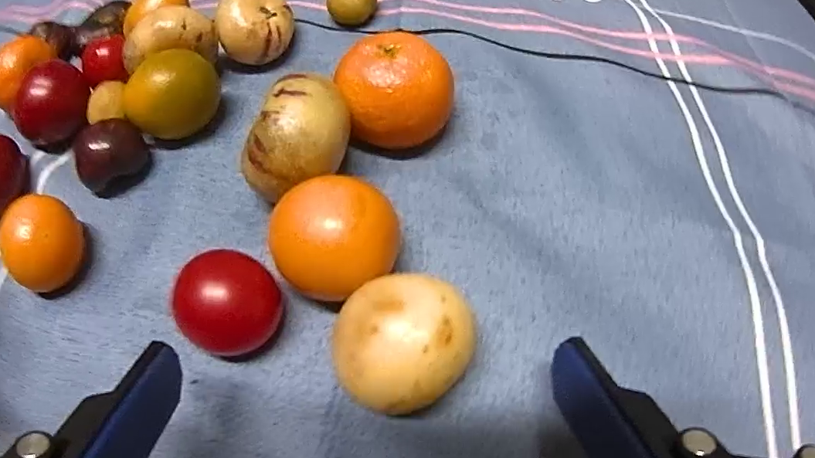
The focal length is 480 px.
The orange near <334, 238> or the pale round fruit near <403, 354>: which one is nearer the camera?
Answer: the pale round fruit
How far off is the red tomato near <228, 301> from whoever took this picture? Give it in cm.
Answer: approximately 12.5 cm
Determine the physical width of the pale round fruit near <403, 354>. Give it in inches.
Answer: approximately 1.4 in
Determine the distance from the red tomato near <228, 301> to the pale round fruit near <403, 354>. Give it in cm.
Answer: approximately 5.1 cm
